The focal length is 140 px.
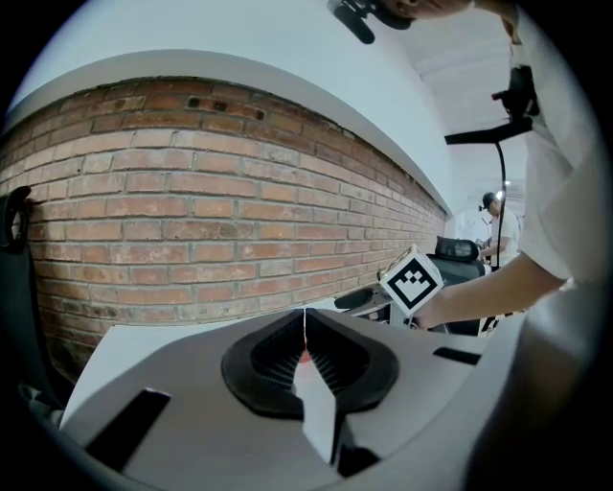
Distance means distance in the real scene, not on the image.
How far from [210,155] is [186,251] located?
25.7 centimetres

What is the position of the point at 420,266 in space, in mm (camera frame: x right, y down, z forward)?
(150, 29, 158)

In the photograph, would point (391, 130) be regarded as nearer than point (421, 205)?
Yes

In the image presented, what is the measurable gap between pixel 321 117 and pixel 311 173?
23.4 centimetres

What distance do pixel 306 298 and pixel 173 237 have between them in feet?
1.57

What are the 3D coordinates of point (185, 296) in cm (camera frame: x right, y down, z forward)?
(-33.1, 14.8, 32.1)

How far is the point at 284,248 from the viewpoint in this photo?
45.9cm

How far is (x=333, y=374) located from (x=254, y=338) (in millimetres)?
56

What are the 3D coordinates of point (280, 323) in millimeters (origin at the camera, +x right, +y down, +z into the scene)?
(-16, 52, 85)

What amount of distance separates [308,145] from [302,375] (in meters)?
0.65

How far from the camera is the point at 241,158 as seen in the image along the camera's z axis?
13.60 inches

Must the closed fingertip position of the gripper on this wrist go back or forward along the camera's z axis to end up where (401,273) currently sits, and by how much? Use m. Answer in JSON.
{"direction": "forward", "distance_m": 0.058}

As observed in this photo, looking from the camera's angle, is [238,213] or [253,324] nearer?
[253,324]

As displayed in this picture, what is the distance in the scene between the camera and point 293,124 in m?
0.40

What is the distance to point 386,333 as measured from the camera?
0.221ft

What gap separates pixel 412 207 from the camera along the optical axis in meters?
0.94

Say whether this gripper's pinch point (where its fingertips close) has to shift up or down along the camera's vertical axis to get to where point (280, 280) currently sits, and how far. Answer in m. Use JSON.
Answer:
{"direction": "down", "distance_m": 0.069}

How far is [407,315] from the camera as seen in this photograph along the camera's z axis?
15.8cm

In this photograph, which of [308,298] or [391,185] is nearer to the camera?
[308,298]

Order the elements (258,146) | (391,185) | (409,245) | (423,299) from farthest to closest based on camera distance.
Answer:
(409,245) → (391,185) → (258,146) → (423,299)

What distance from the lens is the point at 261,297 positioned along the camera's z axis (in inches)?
17.42

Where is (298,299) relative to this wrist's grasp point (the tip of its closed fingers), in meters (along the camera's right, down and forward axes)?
(-0.032, 0.157, 0.409)

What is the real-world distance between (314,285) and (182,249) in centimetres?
45.1

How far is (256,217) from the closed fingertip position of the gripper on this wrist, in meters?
0.35

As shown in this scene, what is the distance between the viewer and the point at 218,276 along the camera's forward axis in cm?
36.6

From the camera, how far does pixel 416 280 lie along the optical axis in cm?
15.9

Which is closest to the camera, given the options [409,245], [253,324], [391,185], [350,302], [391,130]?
[253,324]
